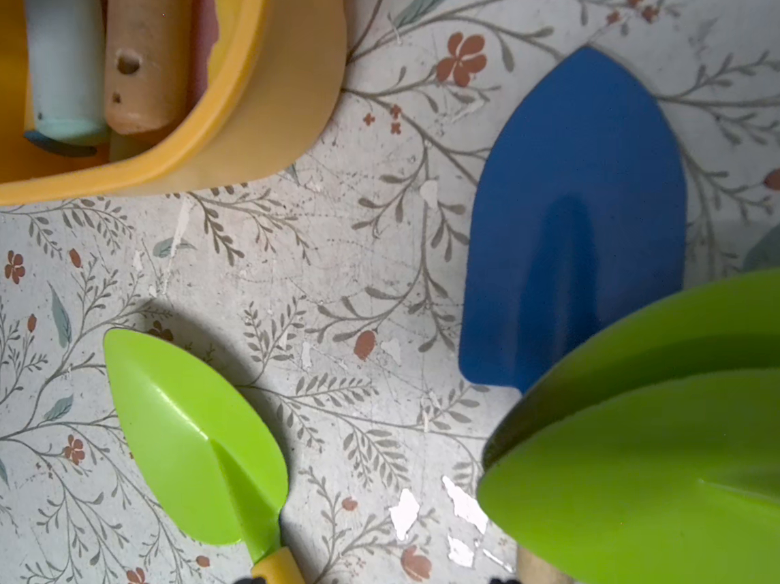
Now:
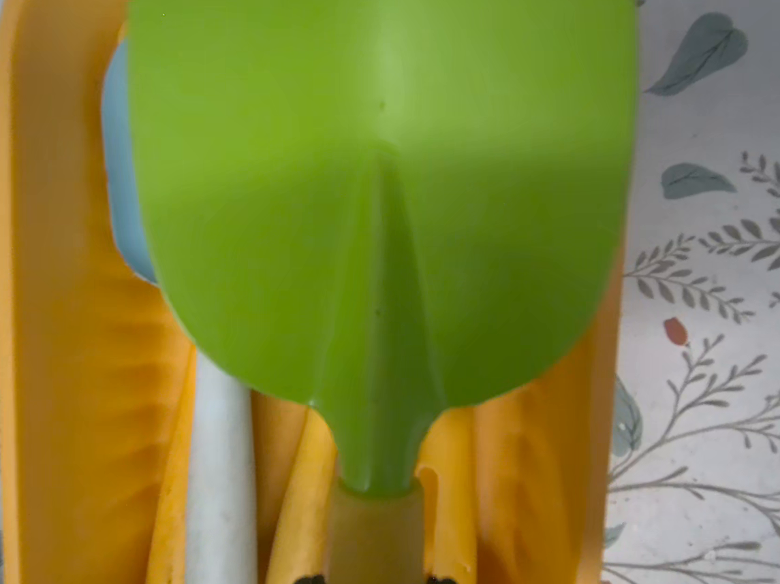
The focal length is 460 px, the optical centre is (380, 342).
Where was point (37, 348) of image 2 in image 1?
out of view
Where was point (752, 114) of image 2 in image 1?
out of view
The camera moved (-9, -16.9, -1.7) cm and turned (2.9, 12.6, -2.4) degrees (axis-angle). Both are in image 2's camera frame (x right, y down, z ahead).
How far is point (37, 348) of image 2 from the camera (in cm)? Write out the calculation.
Match in image 1: out of view, so can't triangulate
Depth ≈ 14.4 cm
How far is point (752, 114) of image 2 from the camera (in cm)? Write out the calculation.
Match in image 1: out of view, so can't triangulate
Depth ≈ 15.7 cm
